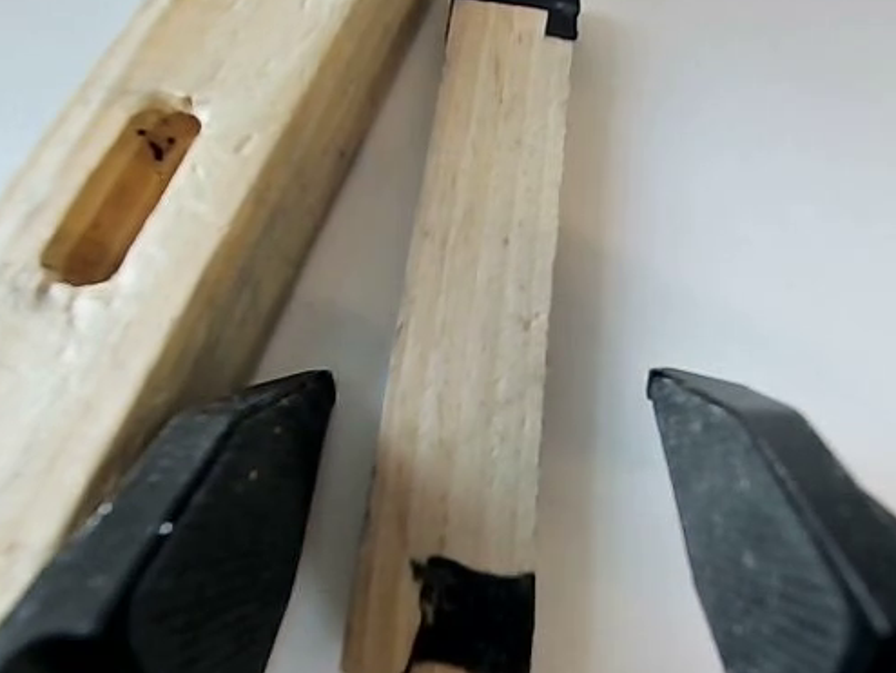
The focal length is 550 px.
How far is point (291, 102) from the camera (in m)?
0.089
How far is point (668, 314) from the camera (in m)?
0.112
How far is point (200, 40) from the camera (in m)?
0.093
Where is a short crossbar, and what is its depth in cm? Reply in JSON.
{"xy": [485, 249], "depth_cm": 9.9}
